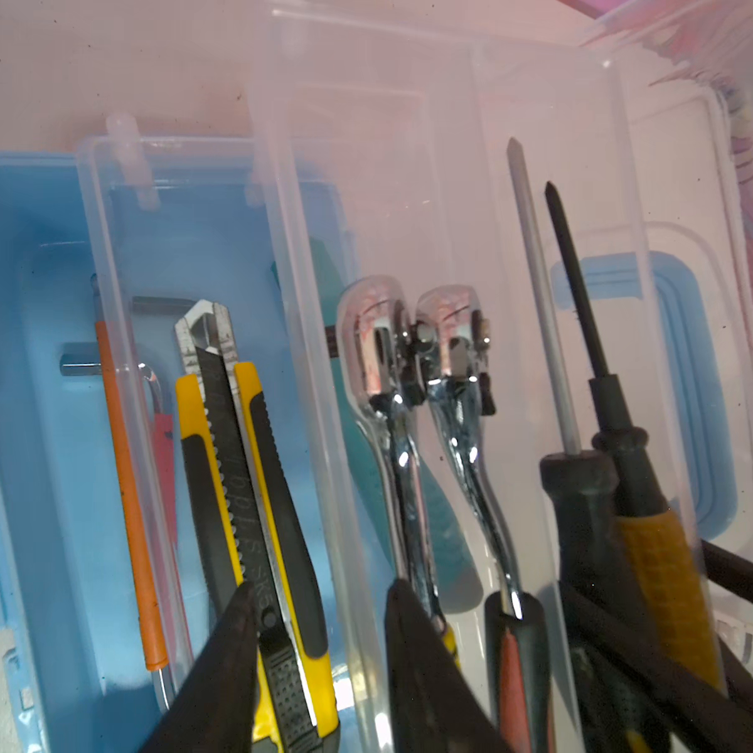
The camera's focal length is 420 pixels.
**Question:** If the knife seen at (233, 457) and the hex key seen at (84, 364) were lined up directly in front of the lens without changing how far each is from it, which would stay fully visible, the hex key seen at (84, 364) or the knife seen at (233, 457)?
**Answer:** The knife

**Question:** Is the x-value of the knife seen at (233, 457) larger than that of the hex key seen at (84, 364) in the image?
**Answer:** Yes

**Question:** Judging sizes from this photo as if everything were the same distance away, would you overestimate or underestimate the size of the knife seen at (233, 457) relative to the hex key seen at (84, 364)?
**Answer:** Overestimate

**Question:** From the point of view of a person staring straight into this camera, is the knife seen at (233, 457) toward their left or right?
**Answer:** Right

